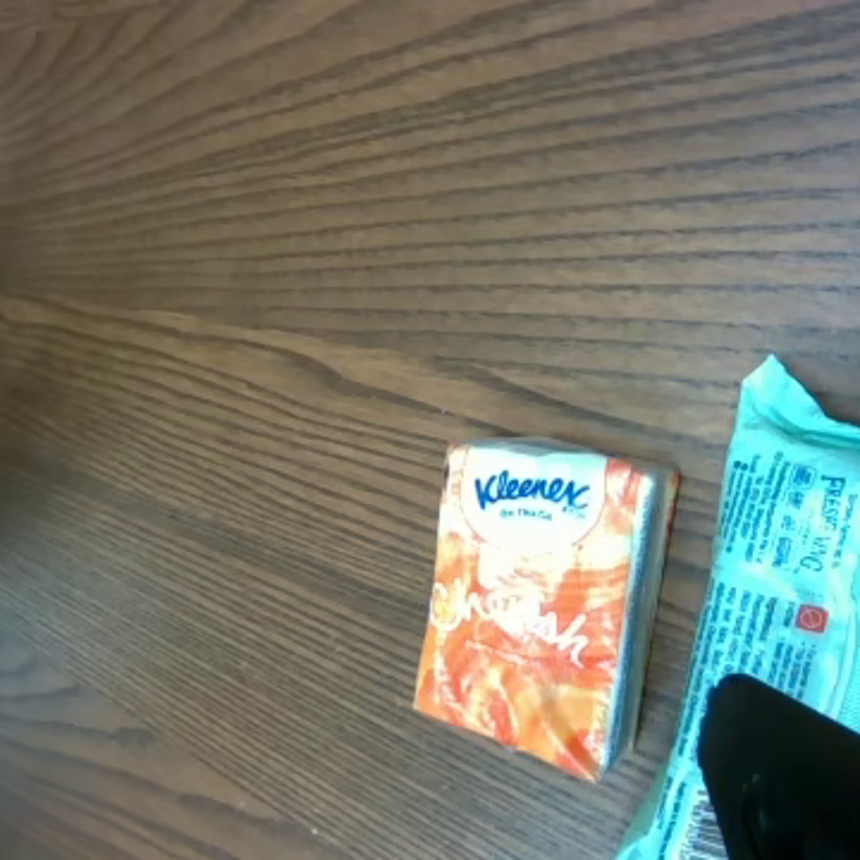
depth from camera for the orange packet at pixel column 557, row 510
Options: 181 millimeters | 85 millimeters | 19 millimeters | 40 millimeters

181 millimeters

Judging by the image, how wide do you think the orange packet at pixel column 557, row 510 is?
Options: 52 millimeters | 219 millimeters | 26 millimeters | 107 millimeters

52 millimeters

What length does the orange packet at pixel column 557, row 510 have?
Options: 603 millimeters | 300 millimeters | 74 millimeters | 149 millimeters

74 millimeters

